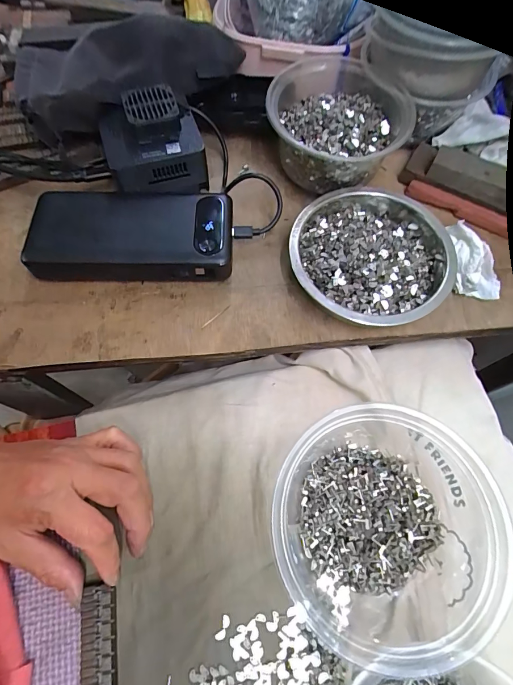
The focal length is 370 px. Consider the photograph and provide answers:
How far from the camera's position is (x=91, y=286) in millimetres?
292

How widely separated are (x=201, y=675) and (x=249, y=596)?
0.157 feet

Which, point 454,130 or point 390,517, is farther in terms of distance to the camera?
point 454,130

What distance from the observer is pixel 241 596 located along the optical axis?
0.764ft

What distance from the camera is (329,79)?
0.324m

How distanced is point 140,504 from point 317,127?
297mm

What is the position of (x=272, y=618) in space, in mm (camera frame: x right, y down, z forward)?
(10, 172, 229)

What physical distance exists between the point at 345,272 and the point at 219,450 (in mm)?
159

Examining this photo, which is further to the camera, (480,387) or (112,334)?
(480,387)

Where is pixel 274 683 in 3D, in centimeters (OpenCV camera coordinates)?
(1.1, 20.0, 21.6)

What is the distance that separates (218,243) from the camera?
27.9cm

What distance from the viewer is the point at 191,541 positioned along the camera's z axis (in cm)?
24.4

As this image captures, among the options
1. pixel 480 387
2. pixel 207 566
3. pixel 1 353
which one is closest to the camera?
pixel 207 566

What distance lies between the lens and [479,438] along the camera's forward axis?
0.948ft

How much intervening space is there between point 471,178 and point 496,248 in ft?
0.207

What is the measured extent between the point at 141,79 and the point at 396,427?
34.2cm

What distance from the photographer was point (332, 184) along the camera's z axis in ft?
0.991

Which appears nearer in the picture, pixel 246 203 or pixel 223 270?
pixel 223 270

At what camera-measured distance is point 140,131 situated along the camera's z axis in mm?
286

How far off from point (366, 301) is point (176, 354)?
0.473 ft

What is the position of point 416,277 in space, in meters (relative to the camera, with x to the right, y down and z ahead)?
(0.122, -0.050, 0.280)

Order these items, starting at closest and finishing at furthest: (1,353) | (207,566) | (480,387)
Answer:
(207,566)
(1,353)
(480,387)

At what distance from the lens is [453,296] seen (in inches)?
11.46
